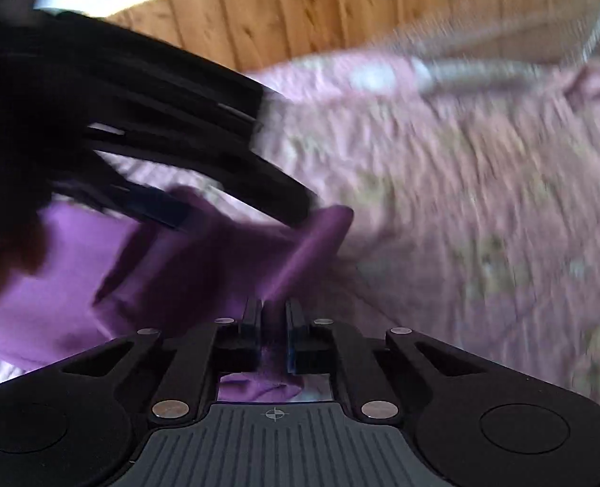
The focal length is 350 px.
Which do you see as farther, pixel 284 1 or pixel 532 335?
pixel 284 1

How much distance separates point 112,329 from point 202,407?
0.099 metres

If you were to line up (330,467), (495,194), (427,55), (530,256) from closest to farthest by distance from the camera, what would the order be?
(330,467) → (530,256) → (495,194) → (427,55)

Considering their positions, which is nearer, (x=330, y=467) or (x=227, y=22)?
(x=330, y=467)

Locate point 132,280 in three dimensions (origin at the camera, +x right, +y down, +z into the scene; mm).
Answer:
(-74, 17, 144)

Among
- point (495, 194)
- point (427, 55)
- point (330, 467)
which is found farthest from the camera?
point (427, 55)

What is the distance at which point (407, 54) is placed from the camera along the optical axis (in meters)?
0.440

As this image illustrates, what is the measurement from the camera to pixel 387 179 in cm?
29.9

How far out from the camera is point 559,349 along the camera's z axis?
0.517ft

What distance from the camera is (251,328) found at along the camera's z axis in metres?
0.097

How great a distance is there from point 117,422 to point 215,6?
0.562m

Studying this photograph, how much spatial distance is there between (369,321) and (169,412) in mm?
157

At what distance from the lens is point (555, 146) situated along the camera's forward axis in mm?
305

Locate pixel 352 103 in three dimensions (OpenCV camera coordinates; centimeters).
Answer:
(7.0, -18.1, 43.2)

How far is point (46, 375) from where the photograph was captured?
5.9 cm

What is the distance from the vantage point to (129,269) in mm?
147

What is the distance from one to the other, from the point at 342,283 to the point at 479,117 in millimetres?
298

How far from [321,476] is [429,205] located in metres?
0.251

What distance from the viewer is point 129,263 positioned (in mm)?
147

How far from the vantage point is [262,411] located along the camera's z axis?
6.0 centimetres

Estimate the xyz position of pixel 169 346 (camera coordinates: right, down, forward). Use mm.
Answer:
(-33, 26, 82)

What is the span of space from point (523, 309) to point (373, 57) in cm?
38.3

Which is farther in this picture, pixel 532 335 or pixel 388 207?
pixel 388 207
